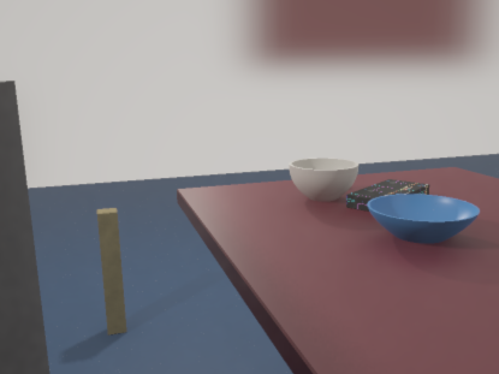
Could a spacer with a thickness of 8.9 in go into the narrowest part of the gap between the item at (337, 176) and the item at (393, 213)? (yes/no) No
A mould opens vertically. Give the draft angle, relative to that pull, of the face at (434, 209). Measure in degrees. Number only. 42
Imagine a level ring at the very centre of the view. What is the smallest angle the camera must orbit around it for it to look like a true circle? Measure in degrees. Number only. 77
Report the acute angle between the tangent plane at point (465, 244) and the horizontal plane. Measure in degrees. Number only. 0
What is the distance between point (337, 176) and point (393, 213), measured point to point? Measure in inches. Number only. 5.4
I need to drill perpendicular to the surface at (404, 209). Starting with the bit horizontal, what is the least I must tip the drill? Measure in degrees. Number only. 44
